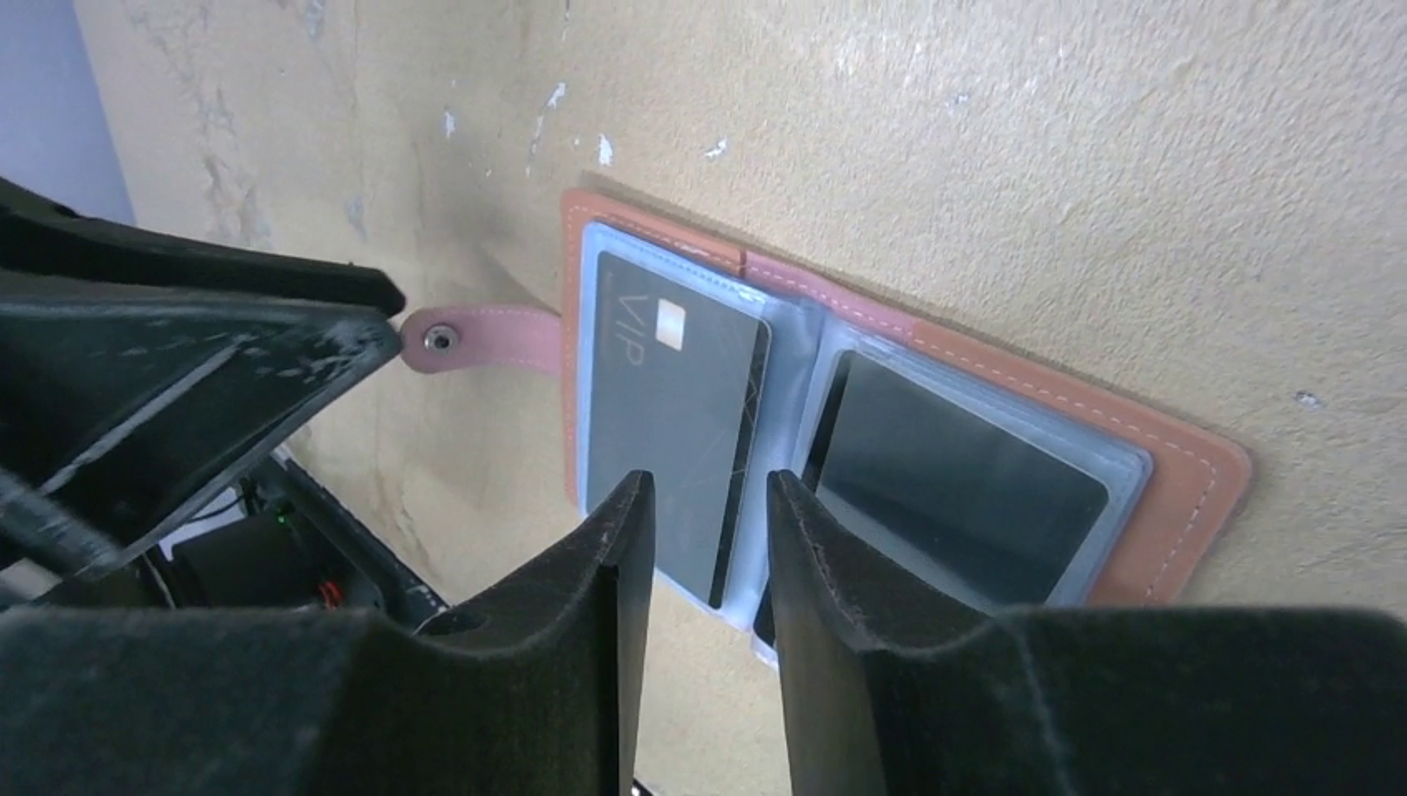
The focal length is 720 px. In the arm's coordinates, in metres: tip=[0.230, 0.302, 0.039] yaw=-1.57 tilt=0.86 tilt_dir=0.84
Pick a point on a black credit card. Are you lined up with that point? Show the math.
Black credit card: at (681, 347)
Where the gripper would land if lowered vertically: (773, 451)
Offset right in the picture ≈ -0.026 m
Offset up in the picture ≈ 0.020 m
Picture right, in the arm's axes = (cos(yaw), sin(yaw)) = (cos(-1.57), sin(-1.57)) = (0.001, -1.000)
Picture up, in the arm's axes = (-sin(yaw), cos(yaw)) = (1.000, 0.001)
Move = offset right × picture right + offset up × picture up = -0.026 × (0.001, -1.000) + 0.020 × (1.000, 0.001) = (0.020, 0.026) m
Target = tip + move = (0.230, 0.302) + (0.020, 0.026) = (0.250, 0.328) m
Distance to move = √(0.020² + 0.026²) = 0.033 m
Lined up (within 0.02 m)? 0.033 ≥ 0.02, so no
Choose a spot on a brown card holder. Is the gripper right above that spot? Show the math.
Brown card holder: at (1198, 481)
Where the gripper would land if lowered vertically: (773, 451)
Offset right in the picture ≈ 0.080 m
Offset up in the picture ≈ 0.015 m (as if seen from straight overhead; perspective puts the point's pixel below the landing spot)
Picture right, in the arm's axes = (cos(yaw), sin(yaw)) = (cos(-1.57), sin(-1.57)) = (0.001, -1.000)
Picture up, in the arm's axes = (-sin(yaw), cos(yaw)) = (1.000, 0.001)
Move = offset right × picture right + offset up × picture up = 0.080 × (0.001, -1.000) + 0.015 × (1.000, 0.001) = (0.015, -0.080) m
Target = tip + move = (0.230, 0.302) + (0.015, -0.080) = (0.245, 0.222) m
Distance to move = √(0.015² + (-0.080)²) = 0.081 m
Lined up (within 0.02 m)? 0.081 ≥ 0.02, so no
